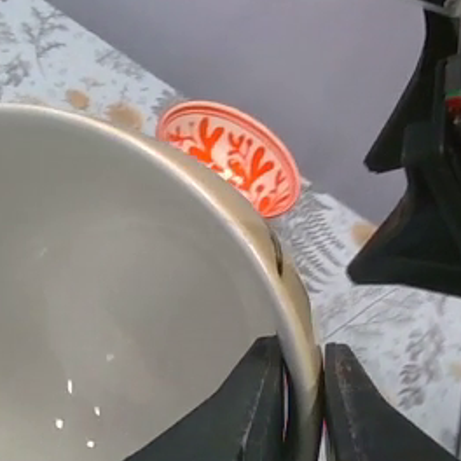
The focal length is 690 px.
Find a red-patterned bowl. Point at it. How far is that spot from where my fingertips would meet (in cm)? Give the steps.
Where the fingertips would meet: pixel (303, 356), depth ~ 14.9 cm
Red-patterned bowl: pixel (227, 140), depth ~ 54.7 cm
Forward = object depth - fingertip depth = 54.7 - 14.9 = 39.8 cm
Right of the fingertips ~ -6.4 cm
Down from the fingertips ~ -12.4 cm
Total distance = sqrt(forward**2 + right**2 + down**2) = sqrt(39.8**2 + (-6.4)**2 + (-12.4)**2) = 42.2 cm
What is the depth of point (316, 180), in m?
0.68
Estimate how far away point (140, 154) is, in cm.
12.0
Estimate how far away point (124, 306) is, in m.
0.17
